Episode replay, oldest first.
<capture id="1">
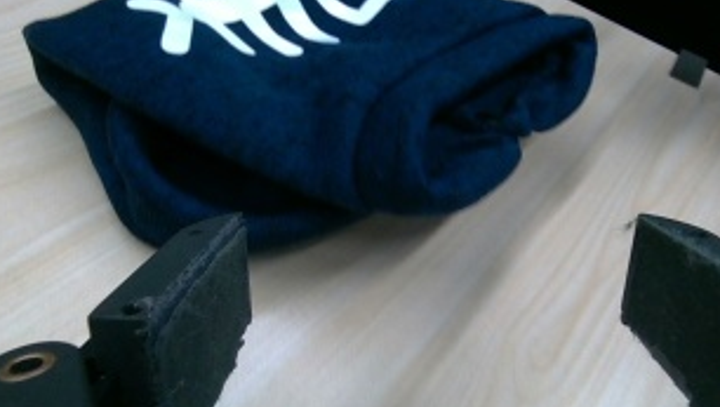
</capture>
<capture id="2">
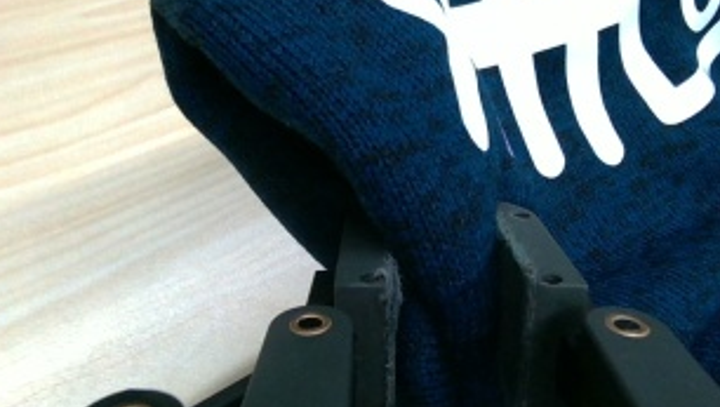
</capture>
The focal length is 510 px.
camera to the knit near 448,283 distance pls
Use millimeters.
86
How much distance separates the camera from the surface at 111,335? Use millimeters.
181
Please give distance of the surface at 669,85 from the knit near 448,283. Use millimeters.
112
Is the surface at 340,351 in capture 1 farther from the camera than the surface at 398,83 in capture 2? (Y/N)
Y
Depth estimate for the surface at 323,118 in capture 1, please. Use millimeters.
170
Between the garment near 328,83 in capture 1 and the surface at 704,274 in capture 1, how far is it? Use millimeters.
137
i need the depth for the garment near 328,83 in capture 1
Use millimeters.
183
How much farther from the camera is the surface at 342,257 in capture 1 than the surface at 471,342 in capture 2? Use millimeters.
109
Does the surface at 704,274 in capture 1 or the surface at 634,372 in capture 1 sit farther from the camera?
surface at 634,372 in capture 1
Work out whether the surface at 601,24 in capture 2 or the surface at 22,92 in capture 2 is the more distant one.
surface at 22,92 in capture 2
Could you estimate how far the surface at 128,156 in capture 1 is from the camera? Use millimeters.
171
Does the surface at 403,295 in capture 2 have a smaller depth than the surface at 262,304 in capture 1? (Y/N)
Y
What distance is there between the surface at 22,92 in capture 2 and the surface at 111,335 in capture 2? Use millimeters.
119
